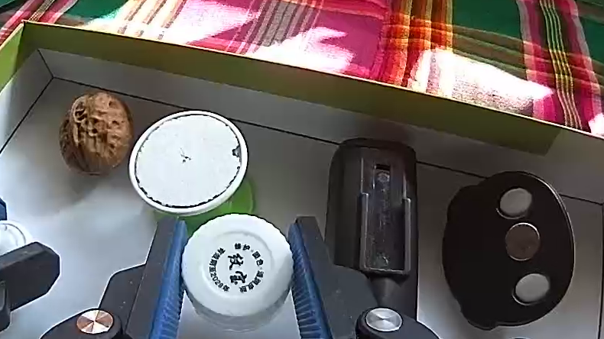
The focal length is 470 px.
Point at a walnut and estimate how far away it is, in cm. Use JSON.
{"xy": [96, 130], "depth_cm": 15.3}
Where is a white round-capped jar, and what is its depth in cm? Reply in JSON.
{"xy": [236, 264], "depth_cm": 10.5}
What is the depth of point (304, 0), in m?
0.223
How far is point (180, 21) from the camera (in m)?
0.219
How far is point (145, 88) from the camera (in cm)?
18.2
